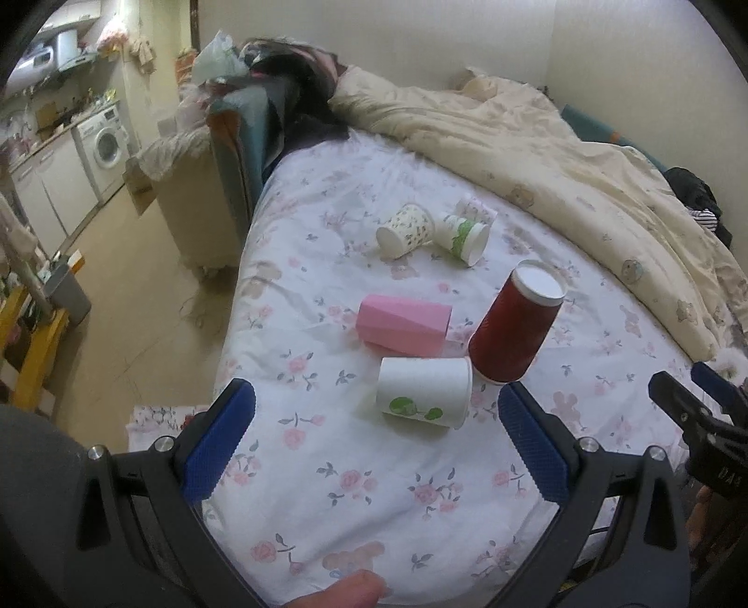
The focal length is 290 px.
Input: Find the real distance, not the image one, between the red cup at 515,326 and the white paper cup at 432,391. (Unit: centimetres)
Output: They're about 10.4cm apart.
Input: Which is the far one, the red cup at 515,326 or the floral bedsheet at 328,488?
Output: The red cup lies farther out.
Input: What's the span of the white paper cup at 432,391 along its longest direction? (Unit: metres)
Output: I make the white paper cup at 432,391 about 0.083m.
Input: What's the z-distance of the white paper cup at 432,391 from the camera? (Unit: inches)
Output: Roughly 9.4in.
